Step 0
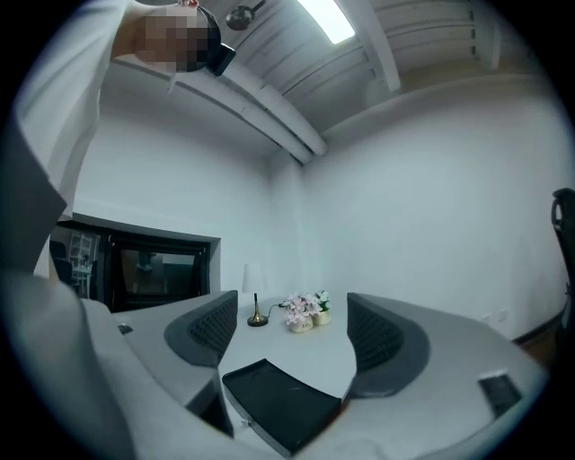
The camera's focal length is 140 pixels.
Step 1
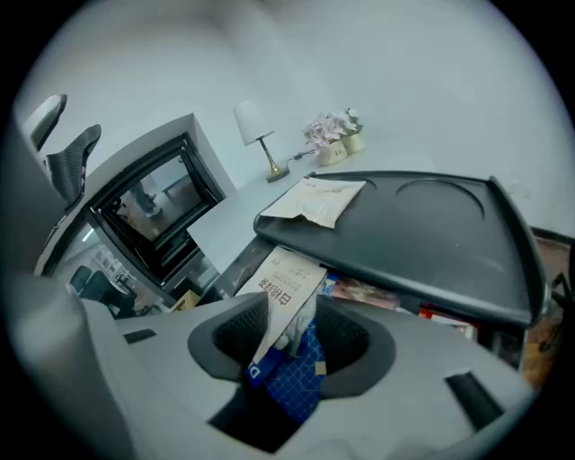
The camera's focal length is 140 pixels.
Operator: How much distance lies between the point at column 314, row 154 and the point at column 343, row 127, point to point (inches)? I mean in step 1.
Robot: approx. 18.1 inches
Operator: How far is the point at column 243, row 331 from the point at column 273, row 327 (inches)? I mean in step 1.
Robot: approx. 1.3 inches
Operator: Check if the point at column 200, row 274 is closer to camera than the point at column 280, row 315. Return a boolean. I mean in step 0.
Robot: false
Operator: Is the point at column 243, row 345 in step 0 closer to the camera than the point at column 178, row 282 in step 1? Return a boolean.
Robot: true
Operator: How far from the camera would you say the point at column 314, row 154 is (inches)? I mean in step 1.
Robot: approx. 32.8 inches
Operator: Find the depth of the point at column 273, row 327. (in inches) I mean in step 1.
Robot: approx. 3.9 inches
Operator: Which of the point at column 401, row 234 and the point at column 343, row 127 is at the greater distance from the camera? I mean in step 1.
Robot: the point at column 343, row 127
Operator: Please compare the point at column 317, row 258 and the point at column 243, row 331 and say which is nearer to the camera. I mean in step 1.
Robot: the point at column 243, row 331
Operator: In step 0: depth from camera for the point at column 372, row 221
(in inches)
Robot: approx. 41.6 inches
